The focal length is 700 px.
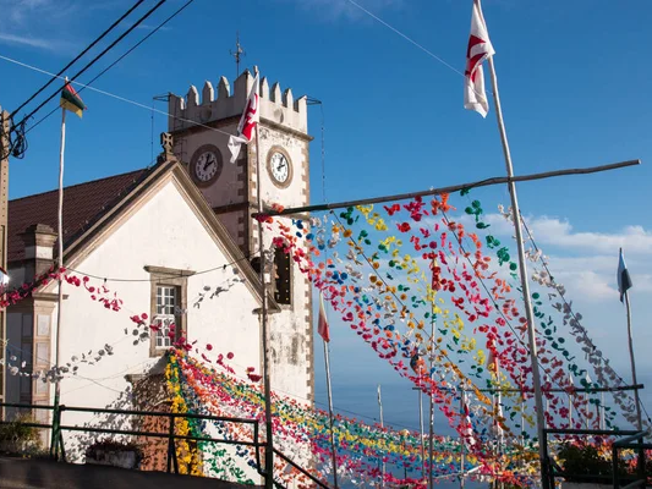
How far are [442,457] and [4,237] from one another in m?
19.7

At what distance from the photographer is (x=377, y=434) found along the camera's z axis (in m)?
22.7

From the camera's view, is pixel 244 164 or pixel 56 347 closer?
pixel 56 347

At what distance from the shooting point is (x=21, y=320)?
16474mm

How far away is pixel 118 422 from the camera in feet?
58.7

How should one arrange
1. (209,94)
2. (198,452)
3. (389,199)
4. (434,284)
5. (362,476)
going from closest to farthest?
(389,199), (434,284), (198,452), (362,476), (209,94)

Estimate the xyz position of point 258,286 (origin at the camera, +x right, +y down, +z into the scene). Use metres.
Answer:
(-2.27, 1.42, 23.56)

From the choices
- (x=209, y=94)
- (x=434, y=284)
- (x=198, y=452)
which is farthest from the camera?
(x=209, y=94)

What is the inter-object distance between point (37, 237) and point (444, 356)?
999 centimetres

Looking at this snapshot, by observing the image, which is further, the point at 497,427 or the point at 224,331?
the point at 224,331

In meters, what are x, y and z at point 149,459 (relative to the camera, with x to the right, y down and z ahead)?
(-4.79, 5.83, 18.91)

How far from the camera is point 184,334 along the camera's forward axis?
20.0 m

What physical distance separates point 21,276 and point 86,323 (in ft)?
6.30

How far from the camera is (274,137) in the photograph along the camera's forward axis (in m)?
27.9

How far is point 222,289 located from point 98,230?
500 cm

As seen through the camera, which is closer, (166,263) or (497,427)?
(497,427)

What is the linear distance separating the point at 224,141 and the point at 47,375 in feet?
44.2

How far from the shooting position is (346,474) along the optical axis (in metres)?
25.2

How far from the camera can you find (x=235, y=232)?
26.3 meters

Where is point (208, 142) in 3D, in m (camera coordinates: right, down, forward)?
(-4.70, -4.09, 27.90)

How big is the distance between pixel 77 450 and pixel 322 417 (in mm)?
8669

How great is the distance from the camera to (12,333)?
16.6 meters

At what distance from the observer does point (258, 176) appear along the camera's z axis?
1249cm
